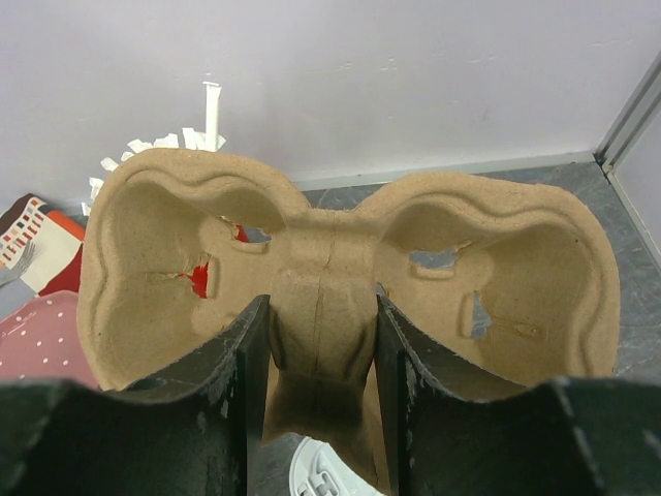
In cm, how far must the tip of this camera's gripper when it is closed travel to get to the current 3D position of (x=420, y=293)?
4.5

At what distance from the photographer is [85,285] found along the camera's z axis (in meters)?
0.159

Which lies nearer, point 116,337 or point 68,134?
point 116,337

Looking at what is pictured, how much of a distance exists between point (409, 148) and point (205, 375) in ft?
1.961

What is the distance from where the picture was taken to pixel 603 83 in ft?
1.797

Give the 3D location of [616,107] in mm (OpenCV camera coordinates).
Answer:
(420, -206, 583)

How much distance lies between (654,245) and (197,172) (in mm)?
632

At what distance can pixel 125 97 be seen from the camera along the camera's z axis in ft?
1.740

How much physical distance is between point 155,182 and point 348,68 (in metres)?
0.430

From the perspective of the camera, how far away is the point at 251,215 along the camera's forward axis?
158 millimetres

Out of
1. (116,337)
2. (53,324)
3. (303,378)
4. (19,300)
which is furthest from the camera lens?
(19,300)

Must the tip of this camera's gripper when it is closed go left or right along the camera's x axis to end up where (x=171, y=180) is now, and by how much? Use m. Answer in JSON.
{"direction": "left", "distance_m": 0.054}

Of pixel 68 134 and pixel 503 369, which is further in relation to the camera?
pixel 68 134

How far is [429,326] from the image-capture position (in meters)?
0.170

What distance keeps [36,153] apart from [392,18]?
0.544 m

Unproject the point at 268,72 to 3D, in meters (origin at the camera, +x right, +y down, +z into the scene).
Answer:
(-0.077, -0.224, 0.513)

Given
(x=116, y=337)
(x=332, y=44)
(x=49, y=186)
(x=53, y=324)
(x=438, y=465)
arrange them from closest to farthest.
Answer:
(x=438, y=465), (x=116, y=337), (x=332, y=44), (x=53, y=324), (x=49, y=186)

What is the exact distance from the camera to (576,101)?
1.873 feet

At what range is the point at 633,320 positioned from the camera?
1.602 feet

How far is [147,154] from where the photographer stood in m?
0.145

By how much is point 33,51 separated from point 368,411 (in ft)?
1.883

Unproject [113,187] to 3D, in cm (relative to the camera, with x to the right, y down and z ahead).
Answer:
(-8.2, -2.3, 15.2)

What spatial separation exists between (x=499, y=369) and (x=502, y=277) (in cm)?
3.8

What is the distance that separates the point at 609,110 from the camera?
58.6 centimetres

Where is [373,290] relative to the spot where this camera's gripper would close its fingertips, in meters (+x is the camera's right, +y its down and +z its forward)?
(0.017, -0.007, -0.017)

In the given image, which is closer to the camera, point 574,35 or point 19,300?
point 574,35

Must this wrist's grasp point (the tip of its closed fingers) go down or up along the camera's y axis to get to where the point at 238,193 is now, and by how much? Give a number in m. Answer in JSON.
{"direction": "up", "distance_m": 0.040}
